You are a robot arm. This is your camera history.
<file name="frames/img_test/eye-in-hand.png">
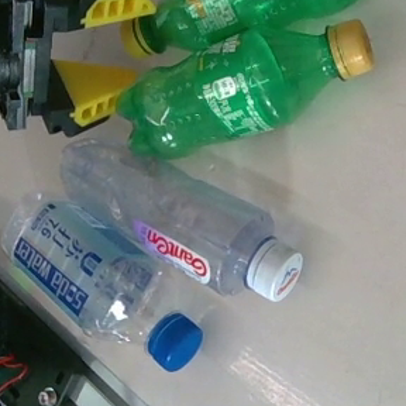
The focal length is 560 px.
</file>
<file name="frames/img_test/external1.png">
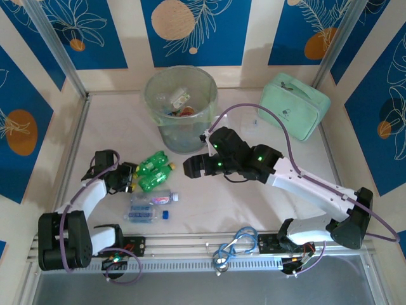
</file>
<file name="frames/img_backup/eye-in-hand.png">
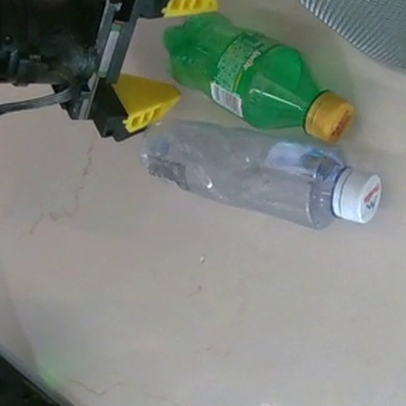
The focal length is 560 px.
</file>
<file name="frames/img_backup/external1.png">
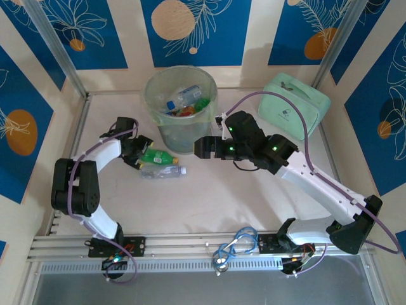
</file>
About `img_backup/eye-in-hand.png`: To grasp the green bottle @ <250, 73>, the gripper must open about 0.06 meters.
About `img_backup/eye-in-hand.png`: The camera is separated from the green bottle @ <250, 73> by 0.37 meters.
